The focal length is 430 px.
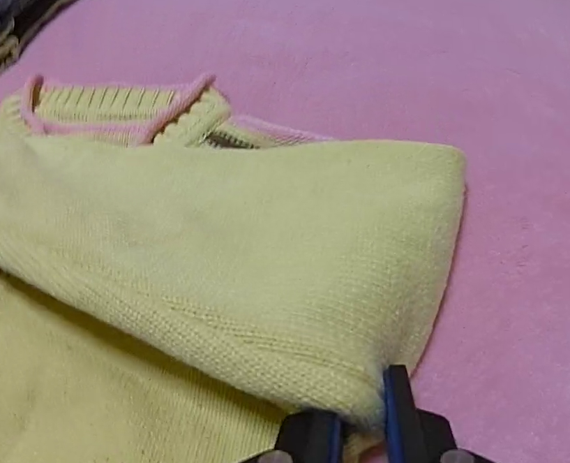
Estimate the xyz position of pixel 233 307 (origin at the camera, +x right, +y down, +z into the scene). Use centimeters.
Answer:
(-1.5, 2.1, 11.8)

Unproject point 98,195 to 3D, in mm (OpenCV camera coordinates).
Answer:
(-78, -16, 165)

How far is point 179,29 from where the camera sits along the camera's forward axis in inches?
11.63

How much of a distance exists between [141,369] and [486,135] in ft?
0.624

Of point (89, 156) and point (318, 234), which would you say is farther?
point (89, 156)

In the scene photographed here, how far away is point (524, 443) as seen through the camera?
102 millimetres

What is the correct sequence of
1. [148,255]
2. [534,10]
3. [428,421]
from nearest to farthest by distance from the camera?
[428,421]
[148,255]
[534,10]

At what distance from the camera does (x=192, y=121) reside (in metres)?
0.203

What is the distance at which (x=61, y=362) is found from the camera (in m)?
0.126

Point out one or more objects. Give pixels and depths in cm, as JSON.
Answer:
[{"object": "pale yellow knit cardigan", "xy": [11, 414], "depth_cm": 11.2}, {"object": "sleeve", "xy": [220, 240], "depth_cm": 14.2}]

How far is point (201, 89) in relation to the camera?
21.8 cm

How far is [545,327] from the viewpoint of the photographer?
0.414ft

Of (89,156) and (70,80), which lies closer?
(89,156)

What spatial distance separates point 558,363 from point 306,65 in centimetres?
21.0

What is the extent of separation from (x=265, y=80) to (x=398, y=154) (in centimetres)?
11.1

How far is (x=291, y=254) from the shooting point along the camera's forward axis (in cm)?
13.1

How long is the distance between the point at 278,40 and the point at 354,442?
0.832 feet

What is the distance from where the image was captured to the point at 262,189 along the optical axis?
15.9 centimetres
